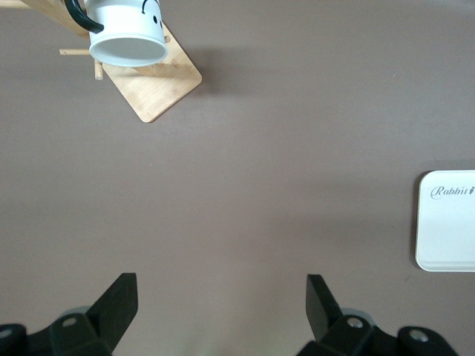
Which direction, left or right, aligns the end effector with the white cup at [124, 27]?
left

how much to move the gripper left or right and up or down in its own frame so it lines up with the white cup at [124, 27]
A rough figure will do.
12 cm left; 22 cm up

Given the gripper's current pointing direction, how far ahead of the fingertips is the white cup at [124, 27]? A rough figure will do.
approximately 18 cm

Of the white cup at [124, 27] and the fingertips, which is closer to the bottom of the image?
the fingertips

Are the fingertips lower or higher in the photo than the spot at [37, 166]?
lower

